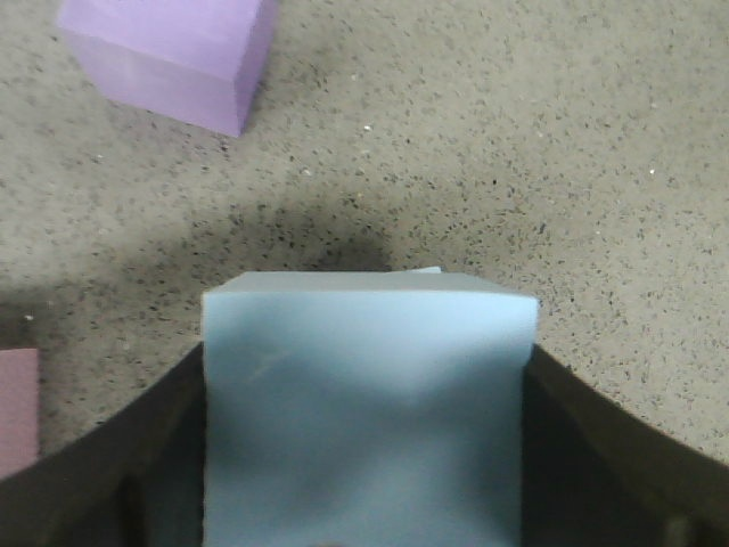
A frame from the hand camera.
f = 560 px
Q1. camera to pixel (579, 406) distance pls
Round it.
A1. ~9 cm

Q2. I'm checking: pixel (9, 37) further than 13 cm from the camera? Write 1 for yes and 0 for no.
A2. 1

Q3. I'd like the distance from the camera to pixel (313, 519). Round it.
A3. ~10 cm

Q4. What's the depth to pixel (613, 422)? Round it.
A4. ~8 cm

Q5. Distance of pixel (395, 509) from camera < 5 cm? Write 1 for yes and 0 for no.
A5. 0

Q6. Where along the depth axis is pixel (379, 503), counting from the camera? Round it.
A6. ~10 cm

